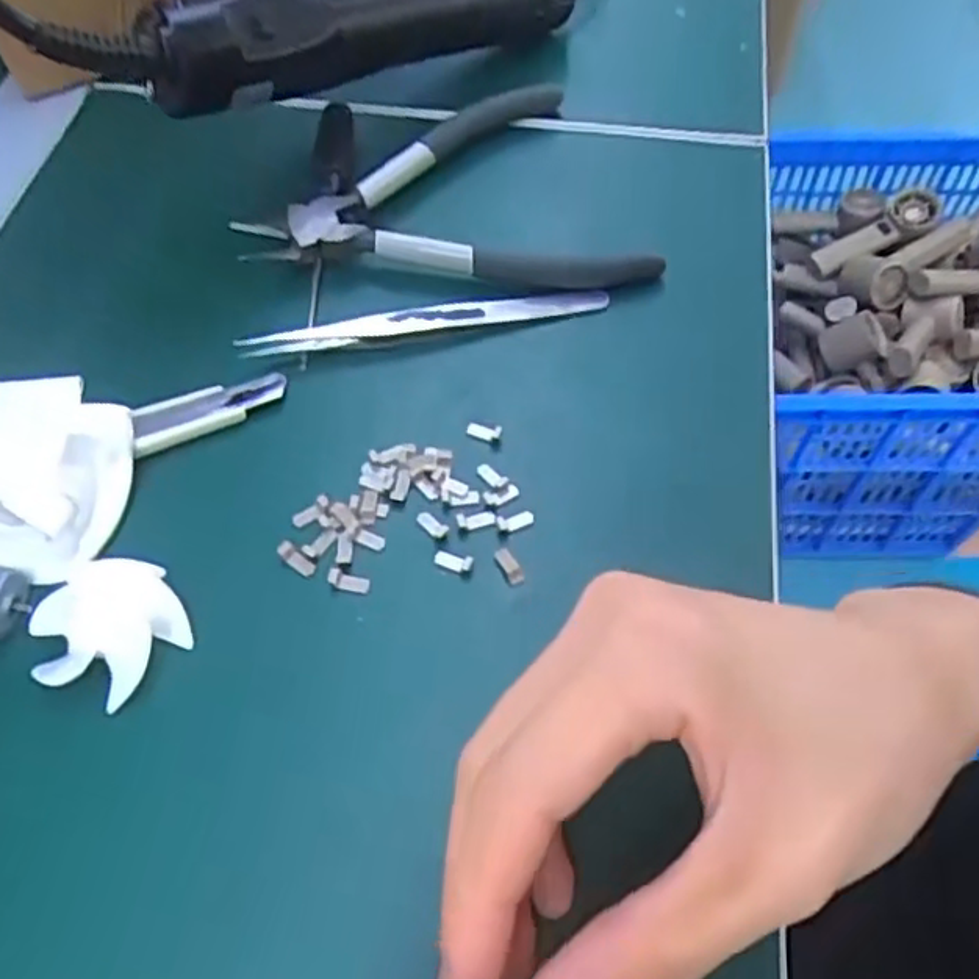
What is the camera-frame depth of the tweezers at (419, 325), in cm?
31.1
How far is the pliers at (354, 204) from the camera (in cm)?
34.3
